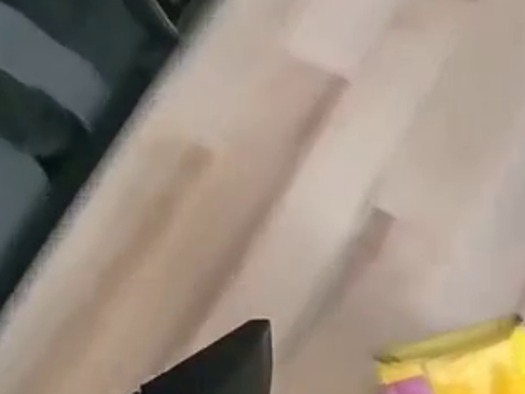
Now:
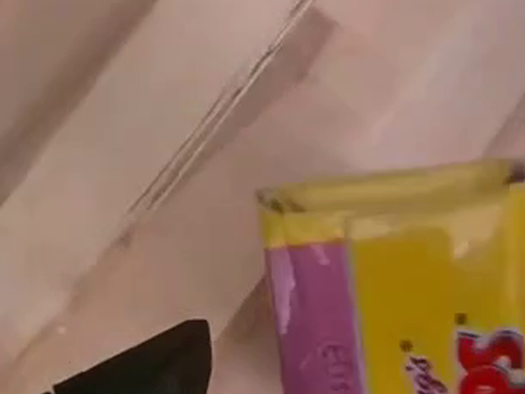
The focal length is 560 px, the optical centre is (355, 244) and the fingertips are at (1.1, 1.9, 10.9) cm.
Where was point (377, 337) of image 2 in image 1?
out of view
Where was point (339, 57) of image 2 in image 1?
[401, 238]
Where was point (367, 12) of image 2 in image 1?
[415, 204]
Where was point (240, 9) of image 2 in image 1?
[325, 217]
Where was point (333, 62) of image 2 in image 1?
[396, 242]
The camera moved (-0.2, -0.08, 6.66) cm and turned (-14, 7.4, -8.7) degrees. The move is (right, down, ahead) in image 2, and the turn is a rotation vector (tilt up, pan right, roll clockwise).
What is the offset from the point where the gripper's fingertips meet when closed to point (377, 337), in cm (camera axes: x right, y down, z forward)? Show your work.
In image 1: out of view, so can't triangulate
Depth ≈ 7.7 cm
Right of the camera = (x − centre x) × depth ÷ focal length = (377 − 355) × 7.7 ÷ 560 = 0.3 cm
Down from the camera = (y − centre y) × depth ÷ focal length = (337 − 244) × 7.7 ÷ 560 = 1.3 cm
From the fingertips = (right, down, depth) − fingertips = (0.3, 1.3, 7.7) − (1.1, 1.9, 10.9) = (-0.8, -0.6, -3.2) cm
If I closed now, would that point be between the fingertips? maybe
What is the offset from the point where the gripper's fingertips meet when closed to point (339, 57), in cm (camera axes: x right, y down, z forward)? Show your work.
In image 1: (401, 238)
Lens distortion: small
Corrected for the turn = (401, 238) rotated by (14, -7.4, 8.7) degrees = (340, 100)
Parallax in y = 100 − 57 = 43 px
Pixels from centre = 100 − 244 = -144 px
Depth = (focal length × move down − pixels from centre × move ahead) ÷ parallax = (560 × (-0.08) − (-144) × 6.66) ÷ 43 = (-44.8 − (-959.04)) ÷ 43 = 914.24 ÷ 43 = 21.3 cm
Right of the camera = (x − centre x) × depth ÷ focal length = (339 − 355) × 21.3 ÷ 560 = -0.6 cm
Down from the camera = (y − centre y) × depth ÷ focal length = (57 − 244) × 21.3 ÷ 560 = -7.1 cm
From the fingertips = (right, down, depth) − fingertips = (-0.6, -7.1, 21.3) − (1.1, 1.9, 10.9) = (-1.7, -9.0, 10.4) cm
If I closed now, would that point be between the fingertips? no
